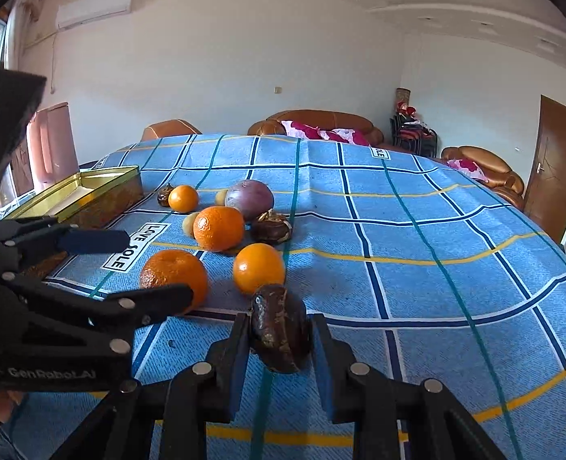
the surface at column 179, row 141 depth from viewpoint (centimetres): 48.6
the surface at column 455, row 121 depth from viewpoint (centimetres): 296.7
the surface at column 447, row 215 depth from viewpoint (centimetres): 28.2
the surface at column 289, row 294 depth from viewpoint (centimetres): 11.4
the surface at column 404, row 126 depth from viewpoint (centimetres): 335.5
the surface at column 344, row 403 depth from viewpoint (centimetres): 5.9
